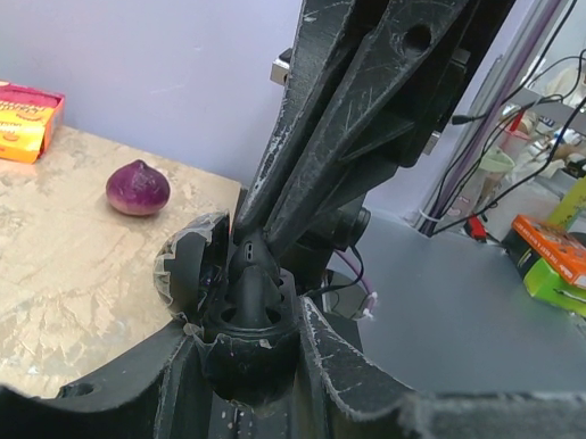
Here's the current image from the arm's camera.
I need to know: is the spot at (438, 196) over 2000 millimeters from the camera?
No.
Determine whether the spot at (186, 406) or the spot at (424, 187) is closer to the camera.
The spot at (186, 406).
What is the Euclidean distance between the spot at (500, 369) and the spot at (502, 125)? Report lengths in millimeters. No need to be exact.
400 millimeters.
